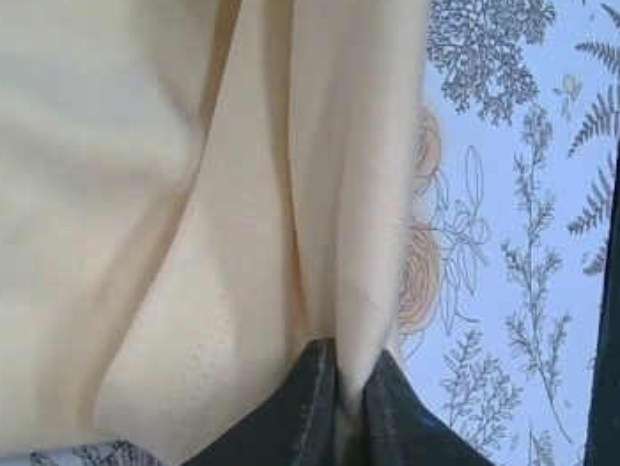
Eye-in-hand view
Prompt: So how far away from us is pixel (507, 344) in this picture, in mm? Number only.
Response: 242

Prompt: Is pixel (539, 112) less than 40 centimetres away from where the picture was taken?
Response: Yes.

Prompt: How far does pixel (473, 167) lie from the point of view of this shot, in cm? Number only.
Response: 23.5

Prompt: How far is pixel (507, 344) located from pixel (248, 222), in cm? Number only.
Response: 12.1

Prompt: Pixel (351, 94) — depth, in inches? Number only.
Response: 5.9

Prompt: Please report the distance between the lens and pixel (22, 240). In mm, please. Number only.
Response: 152

